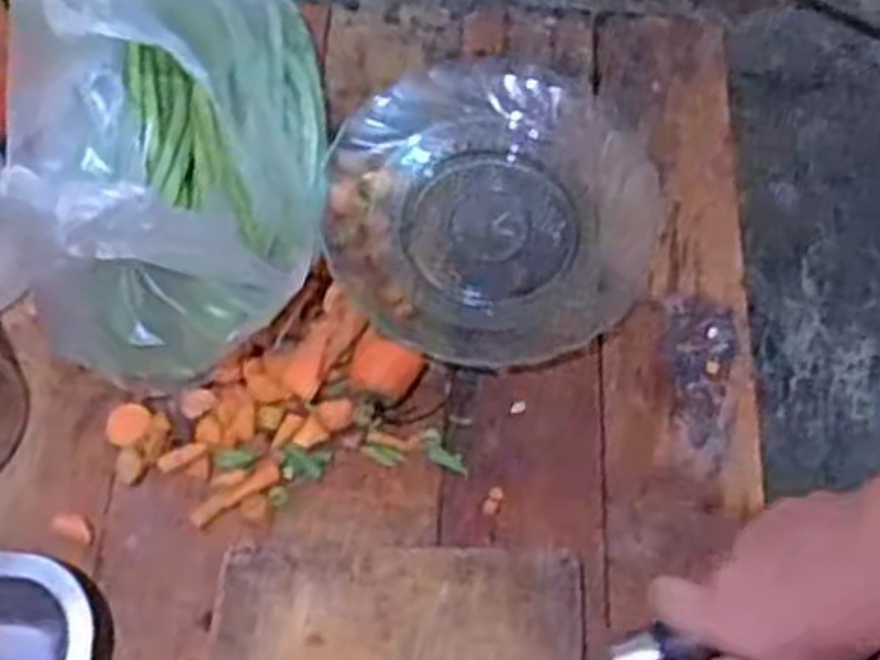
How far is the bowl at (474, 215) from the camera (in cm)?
65.3
